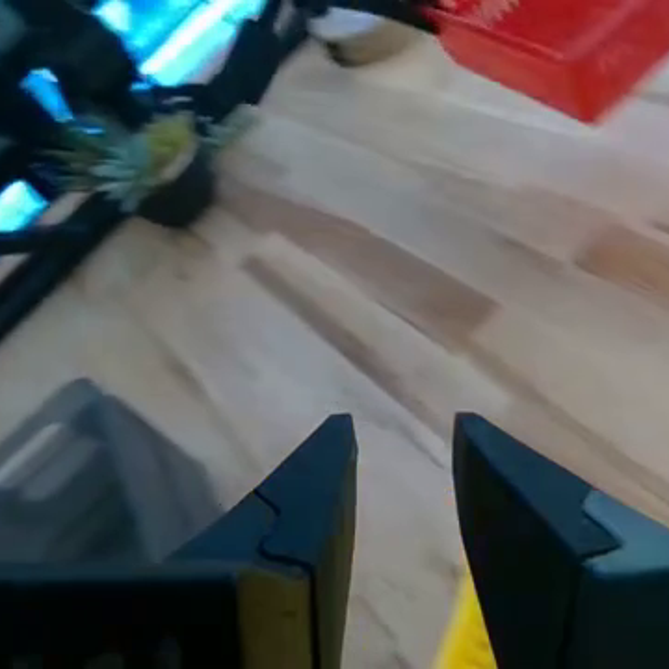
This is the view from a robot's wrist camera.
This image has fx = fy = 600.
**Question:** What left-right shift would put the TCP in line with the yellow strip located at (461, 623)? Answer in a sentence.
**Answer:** Laterally, the yellow strip located at (461, 623) lies away from the gripper tips by 2.9 centimetres right.

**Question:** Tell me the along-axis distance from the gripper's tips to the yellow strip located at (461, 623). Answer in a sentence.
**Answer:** Measured along the approach axis, the fingertips are short of the yellow strip located at (461, 623) by 6.9 centimetres.

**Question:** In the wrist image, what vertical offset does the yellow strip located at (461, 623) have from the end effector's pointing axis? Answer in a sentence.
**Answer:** Relative to where the jaws point in the wrist view, the yellow strip located at (461, 623) is 11.5 centimetres down.

